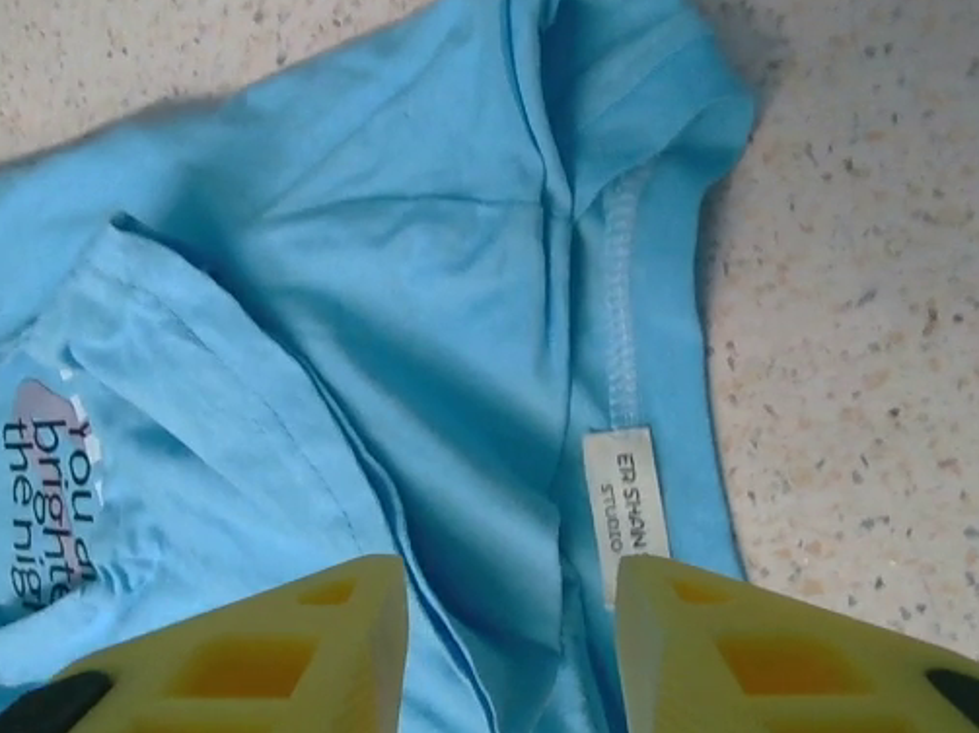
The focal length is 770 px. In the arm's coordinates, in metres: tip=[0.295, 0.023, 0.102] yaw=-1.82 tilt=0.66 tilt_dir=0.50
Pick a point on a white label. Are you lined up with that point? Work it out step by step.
White label: at (617, 487)
Going straight down, the gripper lands at: (698, 462)
Offset right in the picture ≈ -0.020 m
Offset up in the picture ≈ -0.008 m
Picture right, in the arm's axes = (cos(yaw), sin(yaw)) = (cos(-1.82), sin(-1.82)) = (-0.247, -0.969)
Picture up, in the arm's axes = (-sin(yaw), cos(yaw)) = (0.969, -0.247)
Move = offset right × picture right + offset up × picture up = -0.020 × (-0.247, -0.969) + (-0.008) × (0.969, -0.247) = (-0.003, 0.021) m
Goal = tip + move = (0.295, 0.023) + (-0.003, 0.021) = (0.292, 0.044) m
Distance to move = √((-0.003)² + 0.021²) = 0.021 m
Lined up (within 0.02 m)? 0.021 ≥ 0.02, so no
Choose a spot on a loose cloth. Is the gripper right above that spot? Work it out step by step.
Loose cloth: at (382, 265)
Going straight down, the gripper lands at: (698, 462)
Offset right in the picture ≈ -0.078 m
Offset up in the picture ≈ 0.047 m
Picture right, in the arm's axes = (cos(yaw), sin(yaw)) = (cos(-1.82), sin(-1.82)) = (-0.247, -0.969)
Picture up, in the arm's axes = (-sin(yaw), cos(yaw)) = (0.969, -0.247)
Move = offset right × picture right + offset up × picture up = -0.078 × (-0.247, -0.969) + 0.047 × (0.969, -0.247) = (0.065, 0.064) m
Goal = tip + move = (0.295, 0.023) + (0.065, 0.064) = (0.360, 0.087) m
Distance to move = √(0.065² + 0.064²) = 0.091 m
Lined up (within 0.02 m)? 0.091 ≥ 0.02, so no
